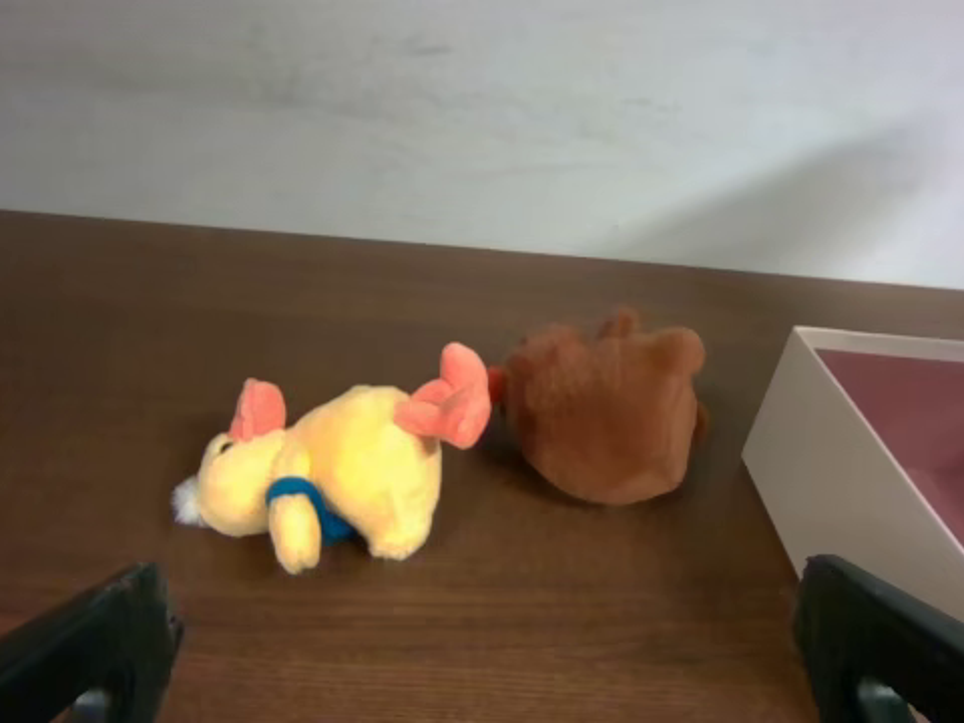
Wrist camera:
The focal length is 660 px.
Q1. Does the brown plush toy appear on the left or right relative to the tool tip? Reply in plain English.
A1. In the photo, the brown plush toy is found to the right of the gripper.

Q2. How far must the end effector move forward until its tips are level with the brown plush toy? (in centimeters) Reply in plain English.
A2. To be level with the brown plush toy, the gripper must still advance 21.0 cm.

